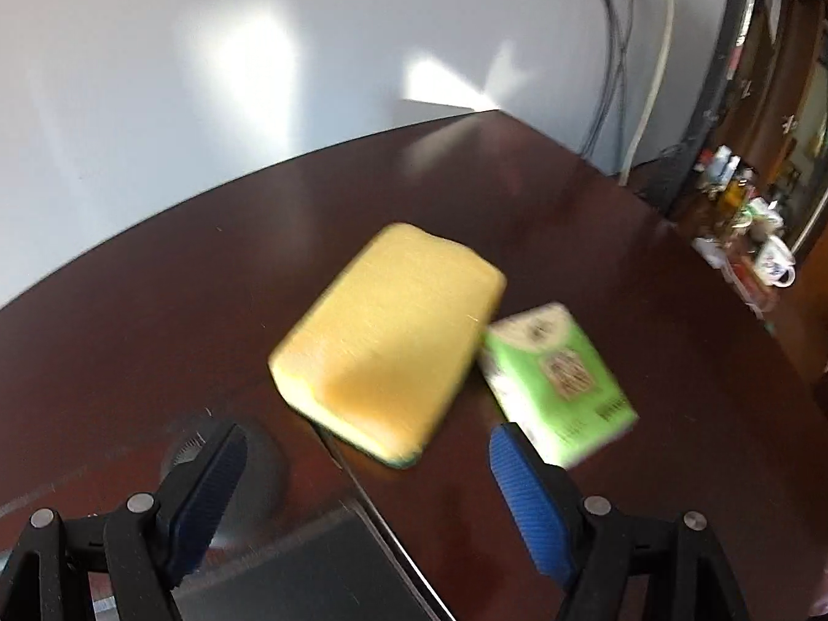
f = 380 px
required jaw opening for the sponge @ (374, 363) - 7.0 centimeters.
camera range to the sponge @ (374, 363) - 14.8 centimeters.
